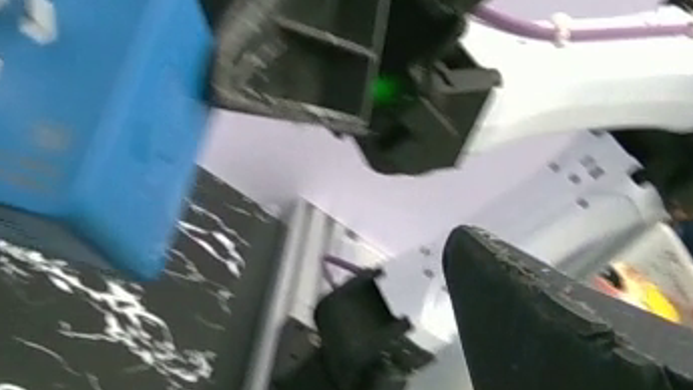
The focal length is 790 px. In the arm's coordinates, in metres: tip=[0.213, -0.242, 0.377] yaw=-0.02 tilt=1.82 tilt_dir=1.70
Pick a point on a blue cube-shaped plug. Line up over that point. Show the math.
Blue cube-shaped plug: pixel (21, 85)
Going straight down, the gripper lands: below the image
Offset right in the image ≈ -0.046 m
Offset up in the image ≈ 0.016 m
Image right, in the arm's axes = (cos(yaw), sin(yaw)) = (cos(-0.02), sin(-0.02)) = (1.000, -0.020)
Image up, in the arm's axes = (-sin(yaw), cos(yaw)) = (0.020, 1.000)
Move = offset right × image right + offset up × image up = -0.046 × (1.000, -0.020) + 0.016 × (0.020, 1.000) = (-0.046, 0.017) m
New position = tip + move = (0.213, -0.242) + (-0.046, 0.017) = (0.167, -0.225) m
Distance to move = √((-0.046)² + 0.017²) = 0.049 m
Already lined up (within 0.02 m)? 0.049 ≥ 0.02, so no
